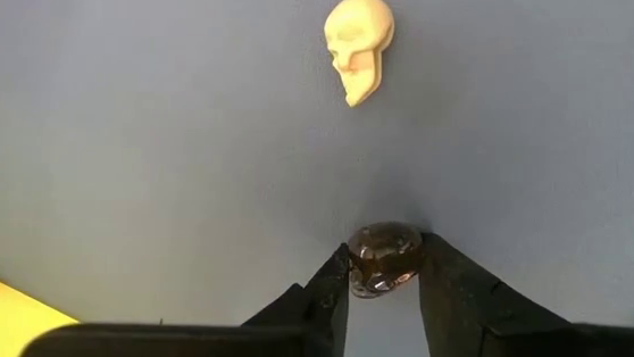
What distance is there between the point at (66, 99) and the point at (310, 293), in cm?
9.7 centimetres
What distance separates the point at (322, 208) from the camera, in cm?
10.6 centimetres
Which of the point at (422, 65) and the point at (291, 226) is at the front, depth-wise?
the point at (422, 65)
